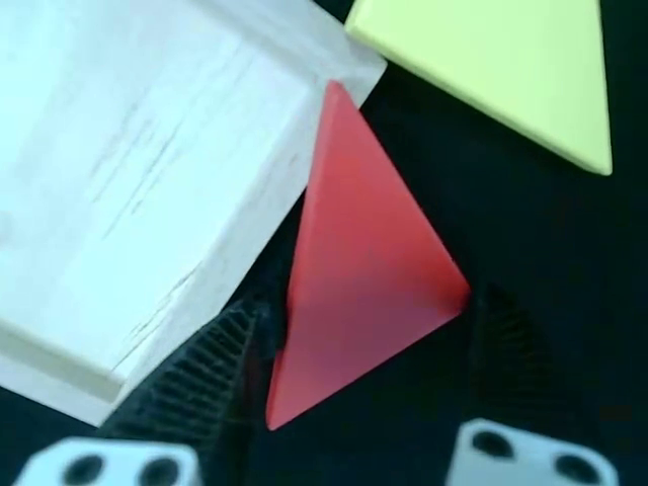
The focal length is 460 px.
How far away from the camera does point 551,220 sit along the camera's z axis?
0.396 feet

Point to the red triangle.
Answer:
[354,285]

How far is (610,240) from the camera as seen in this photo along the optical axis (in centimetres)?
12.3

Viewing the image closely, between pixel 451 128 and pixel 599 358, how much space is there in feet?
0.284

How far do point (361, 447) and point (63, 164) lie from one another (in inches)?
4.76

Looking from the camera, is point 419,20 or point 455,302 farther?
point 455,302

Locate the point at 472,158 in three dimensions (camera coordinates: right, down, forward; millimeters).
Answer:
(38, -19, 114)

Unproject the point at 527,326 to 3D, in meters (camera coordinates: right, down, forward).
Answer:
(0.047, 0.021, 0.104)

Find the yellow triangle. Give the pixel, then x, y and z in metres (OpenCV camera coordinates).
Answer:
(506, 61), at (0.041, -0.038, 0.100)

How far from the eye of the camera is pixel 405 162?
0.374 ft

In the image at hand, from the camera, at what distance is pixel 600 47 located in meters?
0.101

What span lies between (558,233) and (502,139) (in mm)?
31

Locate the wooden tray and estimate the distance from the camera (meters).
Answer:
(264, 217), 0.117 meters

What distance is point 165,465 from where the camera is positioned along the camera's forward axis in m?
0.073

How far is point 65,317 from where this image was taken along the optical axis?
128mm

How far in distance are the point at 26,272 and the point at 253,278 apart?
60 millimetres

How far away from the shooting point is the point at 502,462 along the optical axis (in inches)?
2.83

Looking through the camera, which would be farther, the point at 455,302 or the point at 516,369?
the point at 455,302

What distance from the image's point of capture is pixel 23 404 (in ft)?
0.450

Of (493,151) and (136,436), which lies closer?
(136,436)
